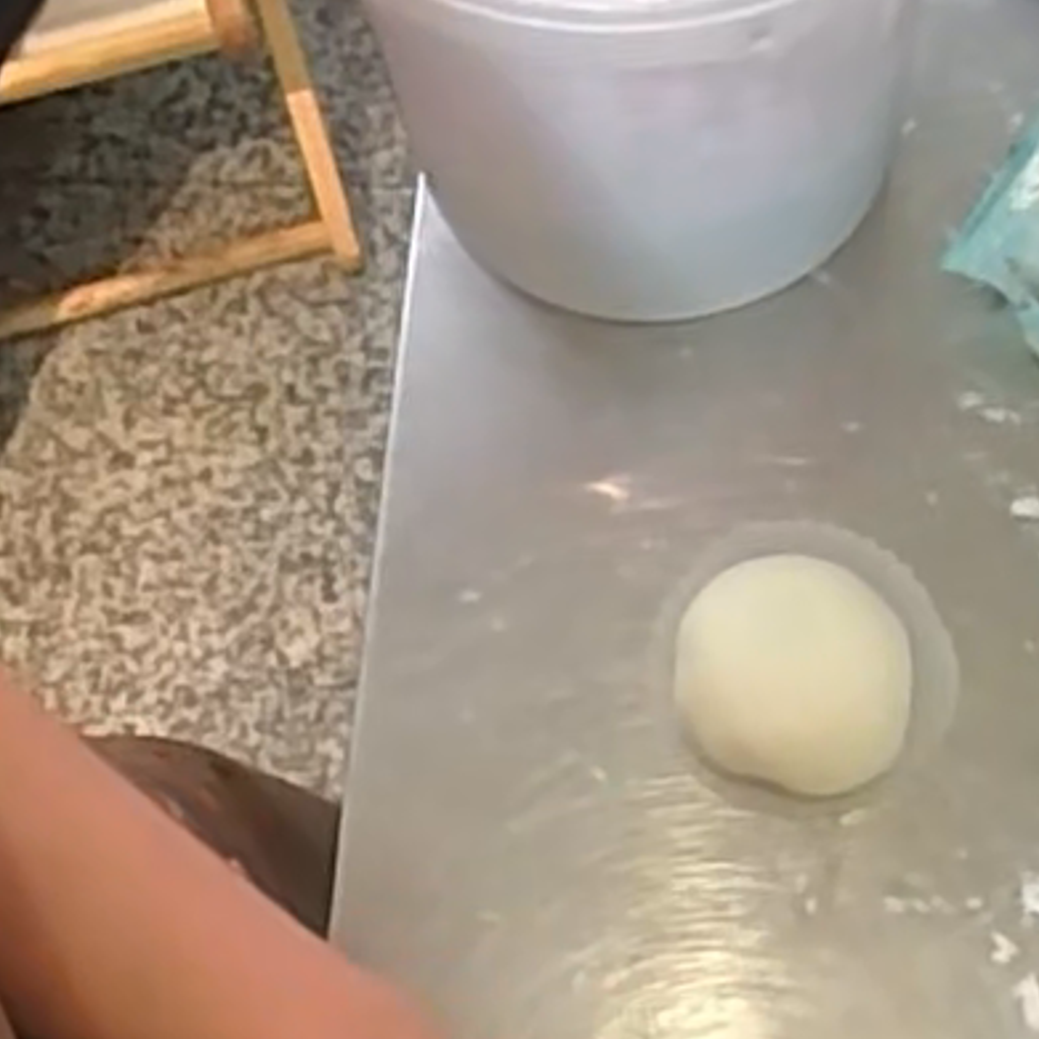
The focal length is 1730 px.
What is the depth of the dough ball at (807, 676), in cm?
53.5
